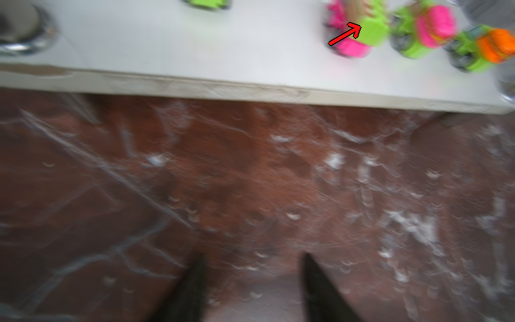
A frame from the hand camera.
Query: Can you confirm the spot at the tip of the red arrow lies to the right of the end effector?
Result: yep
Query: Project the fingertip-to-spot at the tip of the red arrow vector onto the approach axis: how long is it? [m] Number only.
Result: 0.083
